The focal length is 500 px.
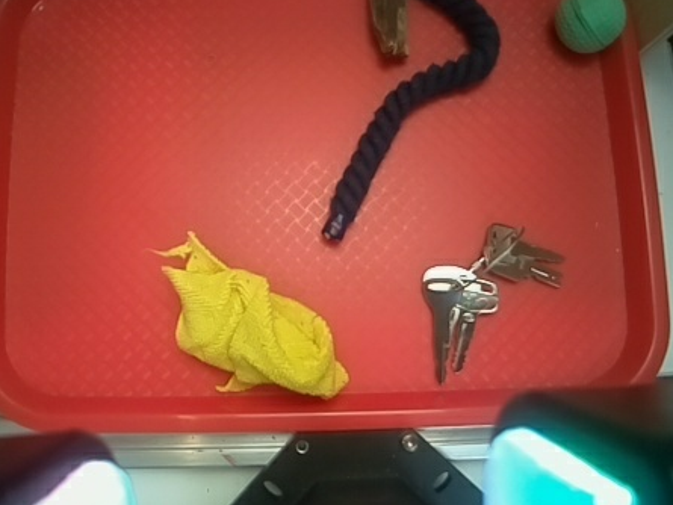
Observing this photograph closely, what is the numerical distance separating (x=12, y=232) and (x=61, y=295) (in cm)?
4.9

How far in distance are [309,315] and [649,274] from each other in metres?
0.20

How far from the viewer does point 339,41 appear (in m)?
0.31

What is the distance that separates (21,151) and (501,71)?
296 millimetres

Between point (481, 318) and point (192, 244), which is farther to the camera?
point (481, 318)

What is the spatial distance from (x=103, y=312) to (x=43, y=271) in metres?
0.04

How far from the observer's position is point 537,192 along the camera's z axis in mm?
306

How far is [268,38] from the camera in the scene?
0.31 metres

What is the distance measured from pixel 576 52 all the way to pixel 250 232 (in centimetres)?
22.8

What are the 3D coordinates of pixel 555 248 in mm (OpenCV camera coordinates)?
(131, -3, 301)

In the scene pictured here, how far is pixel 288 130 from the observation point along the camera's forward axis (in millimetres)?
301

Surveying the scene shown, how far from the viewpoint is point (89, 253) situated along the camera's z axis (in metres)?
0.28

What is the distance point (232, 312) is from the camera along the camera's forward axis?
0.795 ft

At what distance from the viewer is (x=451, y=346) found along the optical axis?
287 millimetres

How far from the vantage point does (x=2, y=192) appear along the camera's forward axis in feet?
0.92

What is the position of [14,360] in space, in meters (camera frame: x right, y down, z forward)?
(-0.187, 0.062, 0.271)

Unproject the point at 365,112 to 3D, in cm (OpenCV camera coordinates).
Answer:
(1.7, -8.4, 30.6)

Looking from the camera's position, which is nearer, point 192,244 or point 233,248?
point 192,244

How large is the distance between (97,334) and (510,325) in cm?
24.0

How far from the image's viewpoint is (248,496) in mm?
255

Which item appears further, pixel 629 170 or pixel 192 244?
pixel 629 170
